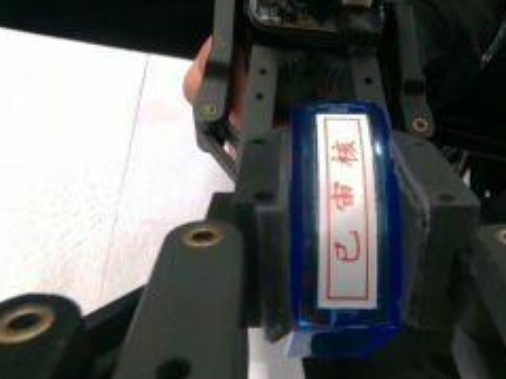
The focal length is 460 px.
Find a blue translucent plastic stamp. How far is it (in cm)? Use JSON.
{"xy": [344, 191], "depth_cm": 9.6}
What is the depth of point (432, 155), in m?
0.103
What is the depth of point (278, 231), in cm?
8.6
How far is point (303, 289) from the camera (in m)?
0.094
